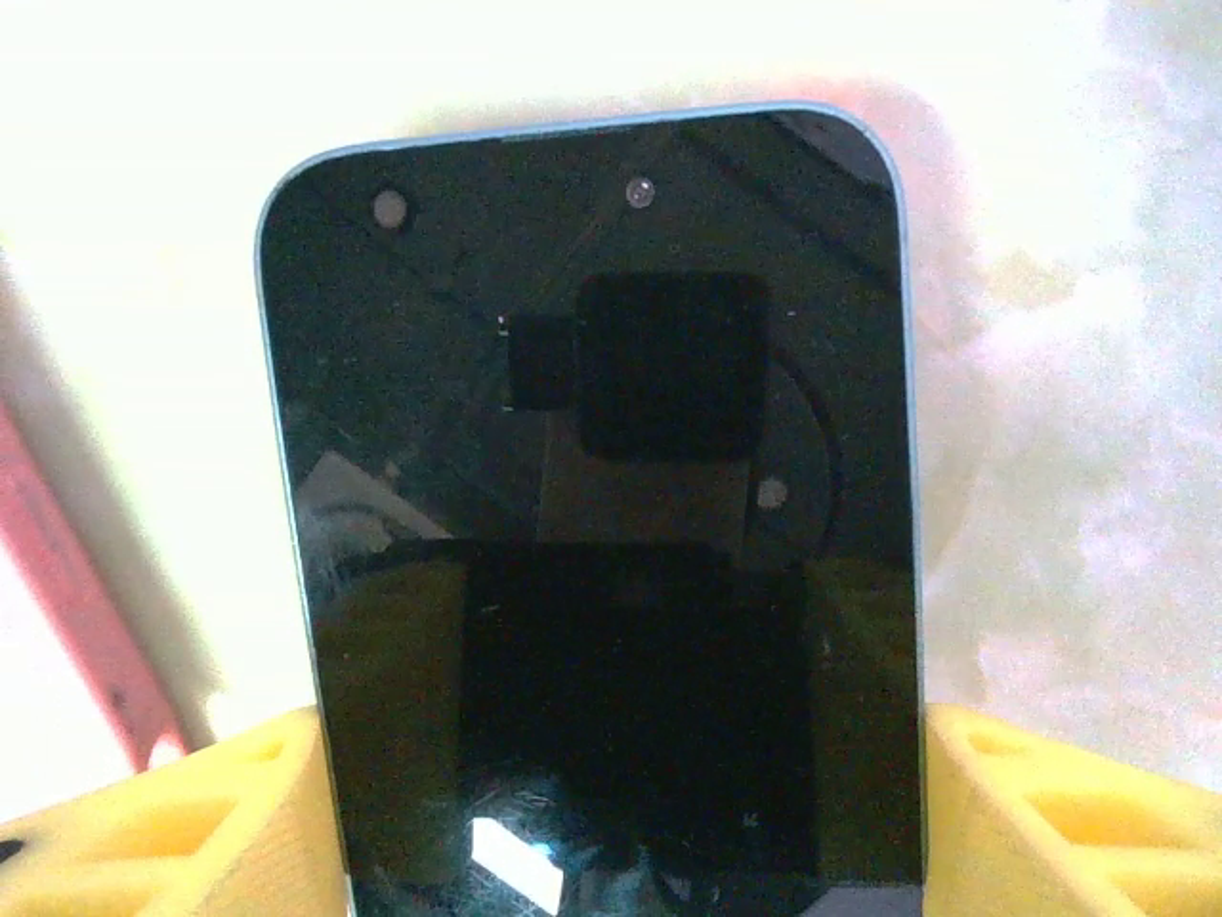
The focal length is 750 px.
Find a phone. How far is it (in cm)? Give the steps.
Location: (587, 363)
Opposite edges: (297, 540), (913, 503)
Size in the image = sqrt((913 - 297)^2 + (540 - 503)^2) = 617 px
Real size ≈ 6.9 cm
Distance from the camera = focal length * real size / size in the image = 750 * 6.9 / 617 = 8.4 cm
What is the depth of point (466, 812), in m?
0.09
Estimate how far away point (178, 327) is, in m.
0.10
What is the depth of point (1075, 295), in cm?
10.2
